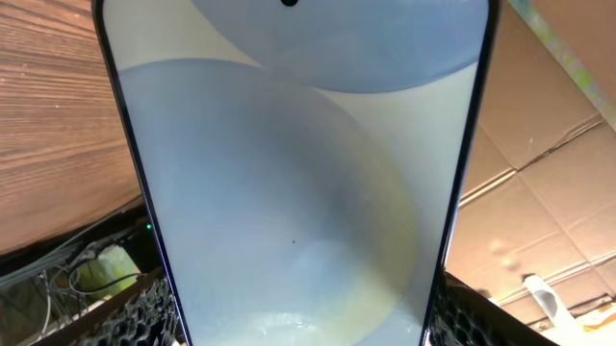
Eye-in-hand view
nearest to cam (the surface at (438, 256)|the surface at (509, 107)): the surface at (438, 256)
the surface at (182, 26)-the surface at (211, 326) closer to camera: the surface at (182, 26)
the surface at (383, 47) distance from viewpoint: 0.062 m
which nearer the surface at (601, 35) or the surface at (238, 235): the surface at (238, 235)
